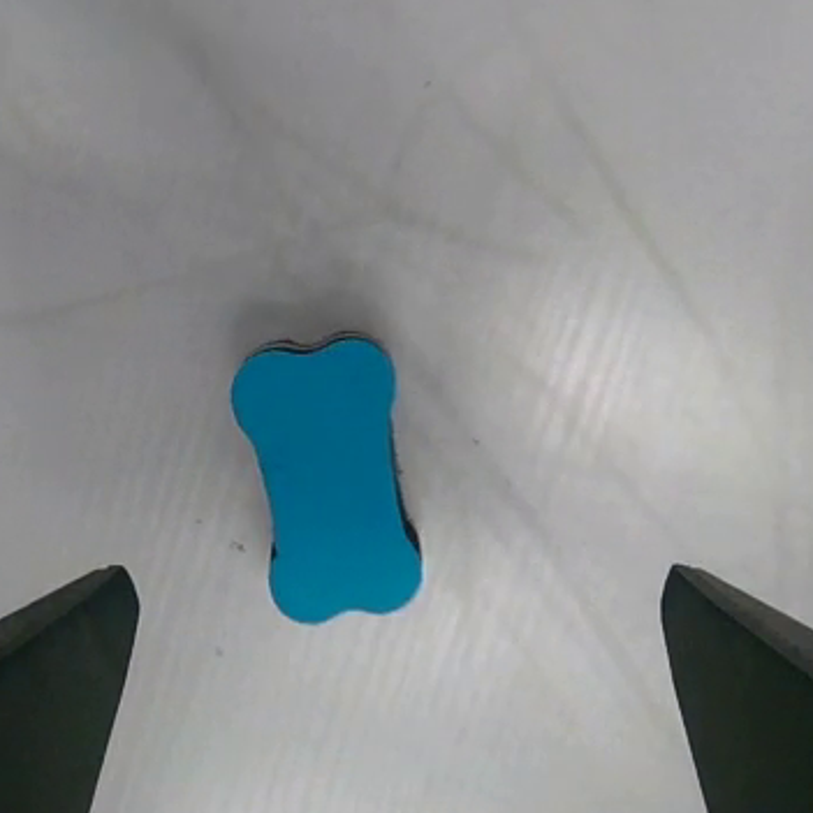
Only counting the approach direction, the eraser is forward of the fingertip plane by 2.4 inches.
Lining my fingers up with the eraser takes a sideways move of 0.7 inches to the left.
